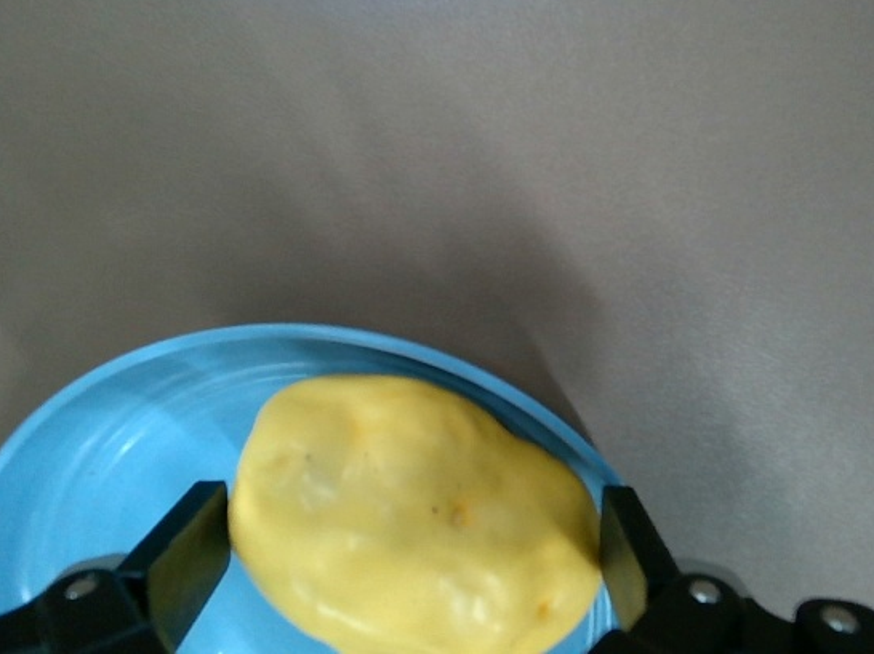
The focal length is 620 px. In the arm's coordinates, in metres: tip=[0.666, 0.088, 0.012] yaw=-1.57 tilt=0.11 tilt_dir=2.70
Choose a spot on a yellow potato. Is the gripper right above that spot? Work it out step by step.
Yellow potato: at (420, 518)
Going straight down, the gripper lands at: (421, 497)
Offset right in the image ≈ 0.004 m
Offset up in the image ≈ 0.018 m (measured in the arm's xy plane; from this camera angle, the point appears below the landing spot)
Image right, in the arm's axes = (cos(yaw), sin(yaw)) = (cos(-1.57), sin(-1.57)) = (0.001, -1.000)
Image up, in the arm's axes = (-sin(yaw), cos(yaw)) = (1.000, 0.001)
Move = offset right × image right + offset up × image up = 0.004 × (0.001, -1.000) + 0.018 × (1.000, 0.001) = (0.018, -0.004) m
Target = tip + move = (0.666, 0.088) + (0.018, -0.004) = (0.684, 0.084) m
Distance to move = √(0.018² + (-0.004)²) = 0.018 m
Lined up (within 0.02 m)? 0.018 < 0.02, so yes
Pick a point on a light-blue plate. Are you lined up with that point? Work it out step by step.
Light-blue plate: at (90, 494)
Going straight down, the gripper lands at: (421, 497)
Offset right in the image ≈ -0.094 m
Offset up in the image ≈ -0.004 m
Image right, in the arm's axes = (cos(yaw), sin(yaw)) = (cos(-1.57), sin(-1.57)) = (0.001, -1.000)
Image up, in the arm's axes = (-sin(yaw), cos(yaw)) = (1.000, 0.001)
Move = offset right × image right + offset up × image up = -0.094 × (0.001, -1.000) + (-0.004) × (1.000, 0.001) = (-0.004, 0.094) m
Target = tip + move = (0.666, 0.088) + (-0.004, 0.094) = (0.662, 0.182) m
Distance to move = √((-0.004)² + 0.094²) = 0.094 m
Lined up (within 0.02 m)? 0.094 ≥ 0.02, so no
